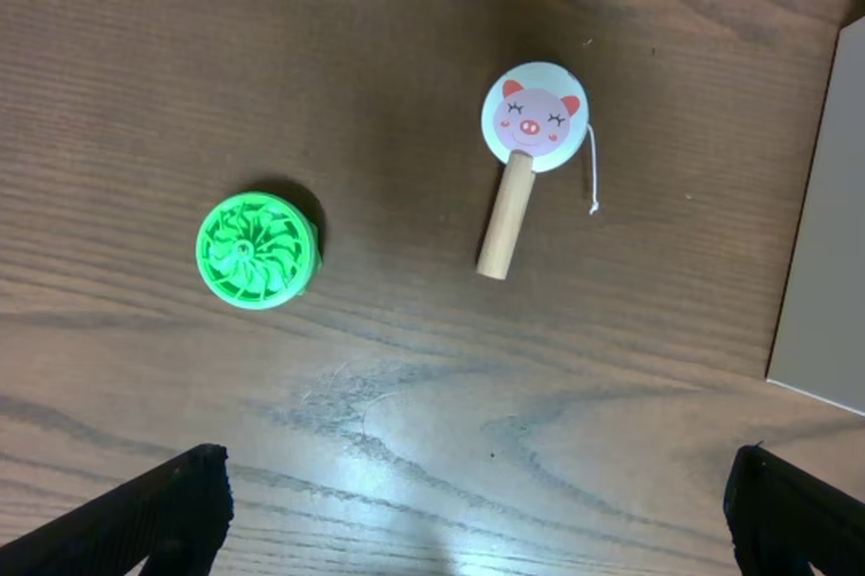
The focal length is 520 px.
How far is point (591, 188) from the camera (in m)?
0.262
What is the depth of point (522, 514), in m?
0.268
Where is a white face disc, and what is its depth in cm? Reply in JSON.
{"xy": [536, 103], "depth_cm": 23.9}
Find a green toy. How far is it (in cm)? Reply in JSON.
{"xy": [259, 259], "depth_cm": 22.9}
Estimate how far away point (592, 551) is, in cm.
27.2
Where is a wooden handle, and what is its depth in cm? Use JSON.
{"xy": [519, 177], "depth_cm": 24.0}
